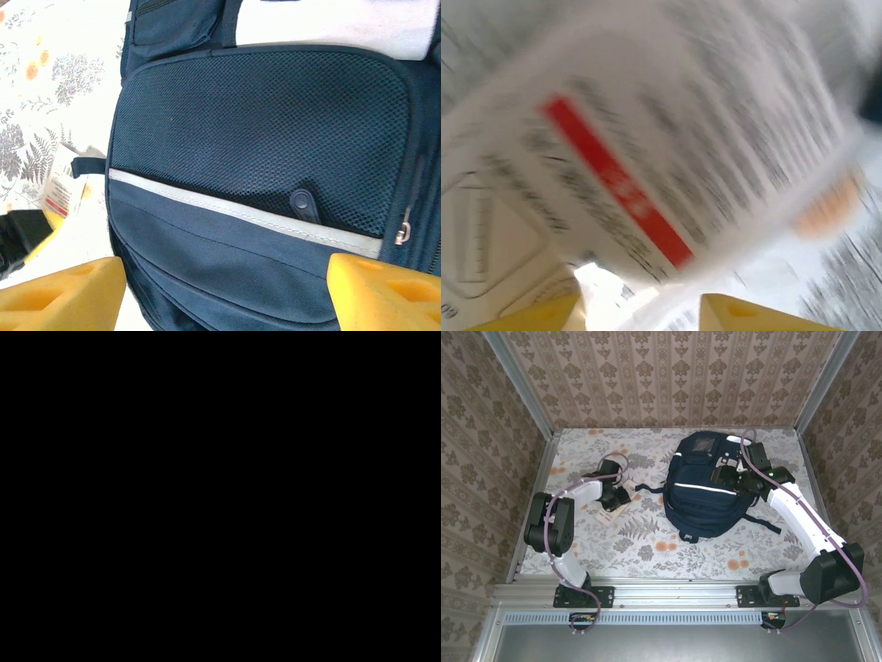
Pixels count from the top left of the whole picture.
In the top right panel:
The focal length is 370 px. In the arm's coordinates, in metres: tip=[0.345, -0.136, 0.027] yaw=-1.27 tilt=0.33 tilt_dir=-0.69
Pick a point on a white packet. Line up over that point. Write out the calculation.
White packet: at (644, 136)
Spot straight below the gripper: (631, 281)
Error right in the picture ~ 0.005 m
Error up in the picture ~ 0.042 m
Picture right, in the arm's axes = (cos(yaw), sin(yaw)) = (cos(-1.27), sin(-1.27)) = (0.296, -0.955)
Picture up, in the arm's axes = (-sin(yaw), cos(yaw)) = (0.955, 0.296)
Move = error right * picture right + error up * picture up = 0.005 * (0.296, -0.955) + 0.042 * (0.955, 0.296) = (0.042, 0.008) m
Target = tip + move = (0.345, -0.136) + (0.042, 0.008) = (0.387, -0.128) m
Length of the move = sqrt(0.042**2 + 0.008**2) = 0.043 m
Lined up already (within 0.02 m)? 0.043 >= 0.02, so no
